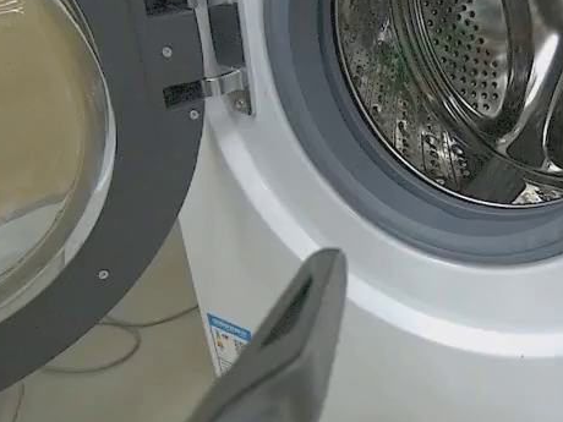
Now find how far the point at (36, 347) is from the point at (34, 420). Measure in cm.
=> Approximately 38.1 cm
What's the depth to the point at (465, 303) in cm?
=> Approximately 51.6 cm
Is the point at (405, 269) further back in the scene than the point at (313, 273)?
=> Yep
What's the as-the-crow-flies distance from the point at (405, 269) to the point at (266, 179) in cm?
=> Approximately 16.4 cm
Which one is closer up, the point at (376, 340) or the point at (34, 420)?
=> The point at (376, 340)
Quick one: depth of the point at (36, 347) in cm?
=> Approximately 54.3 cm
